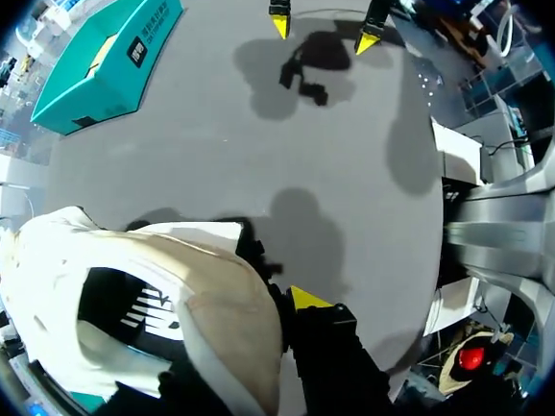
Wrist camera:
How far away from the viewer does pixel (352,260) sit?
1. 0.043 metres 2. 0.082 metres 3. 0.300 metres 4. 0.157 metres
3.
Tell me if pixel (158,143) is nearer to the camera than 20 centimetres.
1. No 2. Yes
1.
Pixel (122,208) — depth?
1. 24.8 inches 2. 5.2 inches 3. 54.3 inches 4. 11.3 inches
4.
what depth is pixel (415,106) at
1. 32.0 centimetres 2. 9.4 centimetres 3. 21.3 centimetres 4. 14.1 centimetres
1.
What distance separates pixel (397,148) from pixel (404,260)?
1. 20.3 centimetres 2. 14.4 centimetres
1.
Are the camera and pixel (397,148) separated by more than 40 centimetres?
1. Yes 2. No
2.
